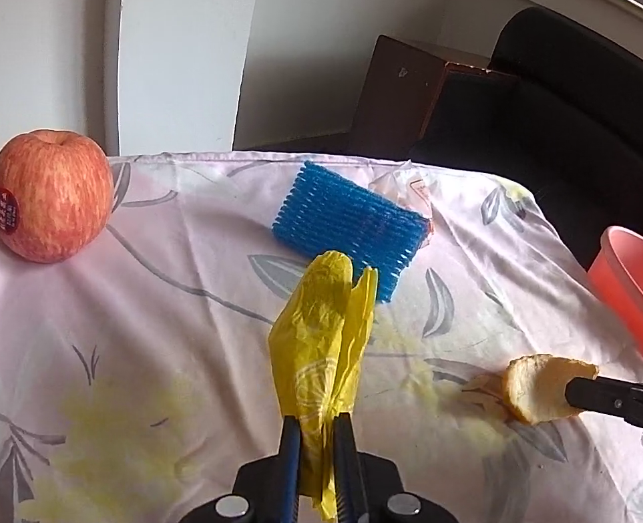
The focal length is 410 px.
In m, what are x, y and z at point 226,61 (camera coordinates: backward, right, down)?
(-0.747, -0.187, -0.410)

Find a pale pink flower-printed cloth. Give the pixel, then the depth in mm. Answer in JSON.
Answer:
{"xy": [161, 332], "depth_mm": 196}

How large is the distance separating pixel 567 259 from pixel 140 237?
36.2cm

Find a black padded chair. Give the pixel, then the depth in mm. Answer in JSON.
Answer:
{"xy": [575, 138], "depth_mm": 961}

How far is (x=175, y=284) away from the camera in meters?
0.223

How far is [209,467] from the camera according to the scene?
15.0 centimetres

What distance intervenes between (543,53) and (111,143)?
1174 millimetres

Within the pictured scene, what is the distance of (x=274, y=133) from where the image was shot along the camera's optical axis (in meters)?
1.281

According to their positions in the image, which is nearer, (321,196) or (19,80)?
(321,196)

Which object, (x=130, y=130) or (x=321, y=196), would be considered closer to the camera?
(x=321, y=196)

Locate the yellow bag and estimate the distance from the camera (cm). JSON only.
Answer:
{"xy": [321, 338], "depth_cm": 12.6}

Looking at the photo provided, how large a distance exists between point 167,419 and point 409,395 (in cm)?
12.1

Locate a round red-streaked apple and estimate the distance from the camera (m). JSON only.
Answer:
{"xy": [51, 195], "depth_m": 0.183}

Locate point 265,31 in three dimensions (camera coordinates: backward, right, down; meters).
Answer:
(-1.005, -0.149, -0.641)

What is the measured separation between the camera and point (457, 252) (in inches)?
12.32

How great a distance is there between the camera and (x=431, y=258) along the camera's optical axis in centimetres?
29.9

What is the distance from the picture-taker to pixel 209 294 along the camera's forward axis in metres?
0.223

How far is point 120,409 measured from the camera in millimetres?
159

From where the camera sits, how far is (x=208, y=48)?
2.303 ft

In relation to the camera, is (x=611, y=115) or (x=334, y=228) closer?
(x=334, y=228)

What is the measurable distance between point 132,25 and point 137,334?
24.78 inches
